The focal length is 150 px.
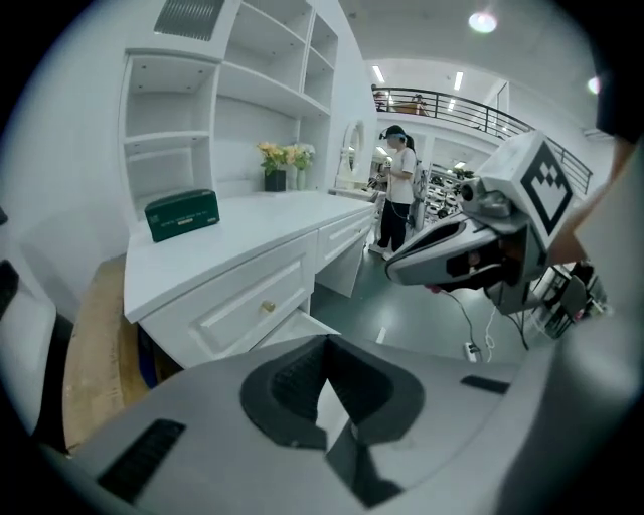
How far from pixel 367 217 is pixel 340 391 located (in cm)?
80.7

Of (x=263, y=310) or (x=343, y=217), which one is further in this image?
(x=343, y=217)

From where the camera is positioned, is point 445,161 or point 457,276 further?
point 445,161

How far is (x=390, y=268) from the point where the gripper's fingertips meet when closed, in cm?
7.6

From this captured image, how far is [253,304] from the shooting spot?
10.63 inches

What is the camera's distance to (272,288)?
0.307 m

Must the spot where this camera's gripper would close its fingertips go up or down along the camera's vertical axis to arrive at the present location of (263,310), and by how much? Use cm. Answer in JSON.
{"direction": "down", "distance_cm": 5.8}

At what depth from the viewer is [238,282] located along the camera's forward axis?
22.7 centimetres

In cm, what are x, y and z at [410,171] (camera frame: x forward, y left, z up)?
(125.4, -83.0, 85.5)

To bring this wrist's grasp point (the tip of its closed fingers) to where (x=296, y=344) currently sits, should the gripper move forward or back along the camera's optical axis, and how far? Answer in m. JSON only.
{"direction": "back", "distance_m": 0.021}

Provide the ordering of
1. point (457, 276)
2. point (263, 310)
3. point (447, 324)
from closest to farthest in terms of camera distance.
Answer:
point (457, 276)
point (263, 310)
point (447, 324)

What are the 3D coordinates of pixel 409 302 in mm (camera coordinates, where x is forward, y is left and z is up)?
(1223, -745, -391)

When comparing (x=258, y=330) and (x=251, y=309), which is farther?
(x=258, y=330)

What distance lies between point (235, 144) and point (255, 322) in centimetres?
83.5

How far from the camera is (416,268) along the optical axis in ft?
0.398

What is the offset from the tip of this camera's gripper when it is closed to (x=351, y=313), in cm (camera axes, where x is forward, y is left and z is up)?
(99.4, -19.2, -36.4)

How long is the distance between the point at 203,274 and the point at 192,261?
4.5cm

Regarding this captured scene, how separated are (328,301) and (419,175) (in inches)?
60.11

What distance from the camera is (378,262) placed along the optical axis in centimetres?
177.0

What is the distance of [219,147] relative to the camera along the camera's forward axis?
1.756 feet

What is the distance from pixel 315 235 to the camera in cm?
39.2

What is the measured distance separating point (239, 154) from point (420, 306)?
1.701 meters

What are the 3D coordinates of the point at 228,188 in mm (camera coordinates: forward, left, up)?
(655, 490, 356)

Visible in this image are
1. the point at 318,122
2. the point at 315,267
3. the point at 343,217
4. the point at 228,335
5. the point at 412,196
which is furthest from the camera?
the point at 412,196

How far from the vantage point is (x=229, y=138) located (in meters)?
0.553

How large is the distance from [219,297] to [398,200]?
173.7cm

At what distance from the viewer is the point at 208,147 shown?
13.60 inches
